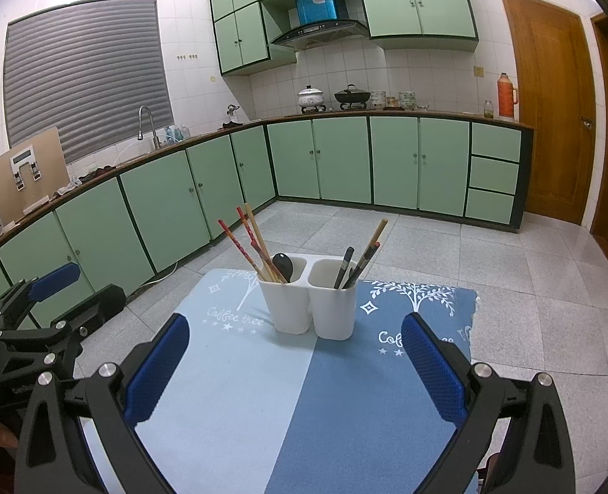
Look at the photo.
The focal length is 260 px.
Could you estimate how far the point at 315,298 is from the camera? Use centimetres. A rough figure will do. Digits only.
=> 37
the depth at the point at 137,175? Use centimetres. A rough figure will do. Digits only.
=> 124
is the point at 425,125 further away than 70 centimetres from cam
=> Yes
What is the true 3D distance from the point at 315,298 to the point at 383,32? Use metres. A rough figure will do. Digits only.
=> 1.89
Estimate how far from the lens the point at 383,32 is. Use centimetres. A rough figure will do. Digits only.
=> 128
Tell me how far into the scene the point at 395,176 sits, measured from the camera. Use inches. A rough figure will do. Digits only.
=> 69
